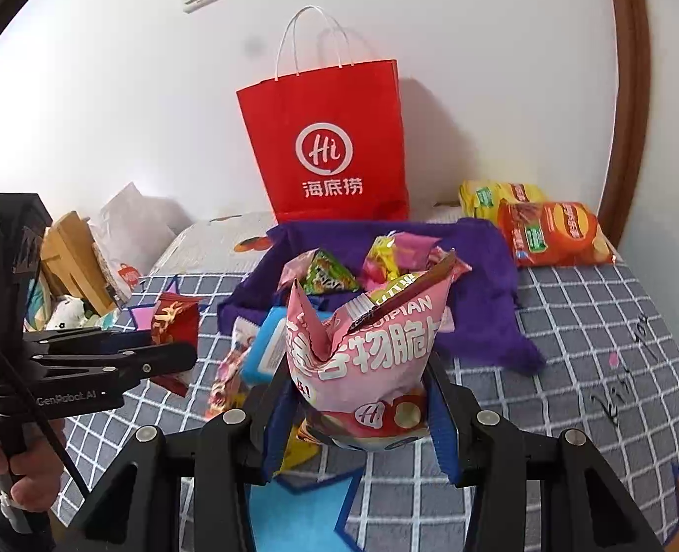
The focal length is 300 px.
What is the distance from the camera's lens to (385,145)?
15.64 inches

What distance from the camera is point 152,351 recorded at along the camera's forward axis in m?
0.15

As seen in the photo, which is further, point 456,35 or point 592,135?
point 592,135

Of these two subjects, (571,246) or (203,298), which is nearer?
(571,246)

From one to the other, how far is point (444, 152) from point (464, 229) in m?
0.18

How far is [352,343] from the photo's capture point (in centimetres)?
8.3

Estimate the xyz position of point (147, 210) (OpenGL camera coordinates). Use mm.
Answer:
(-449, 151, -591)

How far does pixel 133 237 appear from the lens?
568mm

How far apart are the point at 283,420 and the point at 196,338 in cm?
12.8

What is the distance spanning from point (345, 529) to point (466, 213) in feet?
1.57

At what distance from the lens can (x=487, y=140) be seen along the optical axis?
1.553ft

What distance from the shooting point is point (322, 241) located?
0.49m

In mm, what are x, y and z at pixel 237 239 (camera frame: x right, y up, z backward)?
(-202, 71, -573)

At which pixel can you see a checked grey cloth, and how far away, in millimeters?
(577, 340), 268 millimeters

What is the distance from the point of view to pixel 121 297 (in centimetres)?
72.2

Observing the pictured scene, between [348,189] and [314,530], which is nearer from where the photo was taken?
[314,530]

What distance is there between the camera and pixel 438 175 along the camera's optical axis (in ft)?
1.77

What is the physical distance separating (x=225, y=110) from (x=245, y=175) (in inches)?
5.75

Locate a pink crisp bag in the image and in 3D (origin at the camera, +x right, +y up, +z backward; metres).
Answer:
(369,365), at (0.008, -0.026, -0.084)
